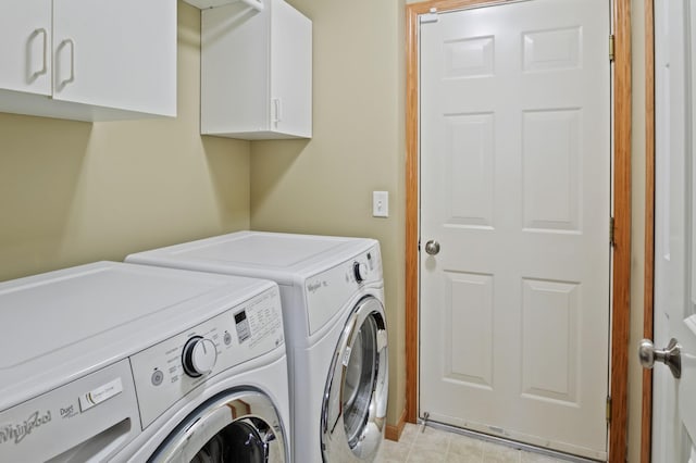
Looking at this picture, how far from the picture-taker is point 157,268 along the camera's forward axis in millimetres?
1296

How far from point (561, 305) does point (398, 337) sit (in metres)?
0.77

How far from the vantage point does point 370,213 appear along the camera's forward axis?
2061 millimetres

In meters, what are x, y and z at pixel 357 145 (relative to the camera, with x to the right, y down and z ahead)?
(0.05, -0.43, 2.07)

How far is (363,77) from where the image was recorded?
6.67 ft

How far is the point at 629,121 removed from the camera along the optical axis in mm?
1737

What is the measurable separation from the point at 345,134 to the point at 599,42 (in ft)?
3.86

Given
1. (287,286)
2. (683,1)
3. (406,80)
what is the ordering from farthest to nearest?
(406,80)
(287,286)
(683,1)

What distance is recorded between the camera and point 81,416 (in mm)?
590

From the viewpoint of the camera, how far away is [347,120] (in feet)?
6.81

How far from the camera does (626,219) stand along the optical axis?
1.77 meters

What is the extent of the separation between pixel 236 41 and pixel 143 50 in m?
0.70

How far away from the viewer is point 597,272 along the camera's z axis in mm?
1852

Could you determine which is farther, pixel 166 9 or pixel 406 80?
pixel 406 80

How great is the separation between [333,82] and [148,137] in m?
0.92

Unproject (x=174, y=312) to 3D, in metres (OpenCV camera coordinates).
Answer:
(-0.36, 0.17, 0.85)

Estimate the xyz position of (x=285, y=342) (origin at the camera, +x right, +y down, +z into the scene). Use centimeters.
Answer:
(-17, 30, 114)

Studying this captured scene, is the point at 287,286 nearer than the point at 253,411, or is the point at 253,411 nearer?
the point at 253,411

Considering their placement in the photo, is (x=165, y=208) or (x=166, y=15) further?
(x=165, y=208)

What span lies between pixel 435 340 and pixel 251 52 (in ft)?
5.33

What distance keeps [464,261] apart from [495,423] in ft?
2.66

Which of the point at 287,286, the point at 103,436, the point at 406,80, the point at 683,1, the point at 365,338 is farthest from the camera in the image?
the point at 406,80

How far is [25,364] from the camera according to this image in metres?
0.62
